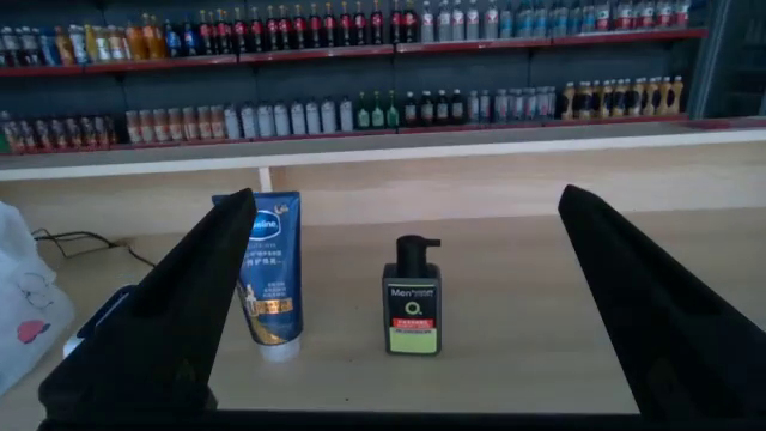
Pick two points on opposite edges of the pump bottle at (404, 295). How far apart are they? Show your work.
True size ~ 5.7 cm
Endpoints: (383, 295), (439, 295)
Apparent size = 439 - 383 = 56 px
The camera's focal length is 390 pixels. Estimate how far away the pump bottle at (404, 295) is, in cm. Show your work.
Depth = focal length * true size / apparent size = 390 * 5.7 / 56 = 39.7 cm
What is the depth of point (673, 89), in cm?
189.2
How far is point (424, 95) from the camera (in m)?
1.964
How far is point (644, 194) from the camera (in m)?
0.711
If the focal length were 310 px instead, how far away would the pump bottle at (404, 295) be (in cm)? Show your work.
Depth = focal length * true size / apparent size = 310 * 5.7 / 56 = 31.6 cm
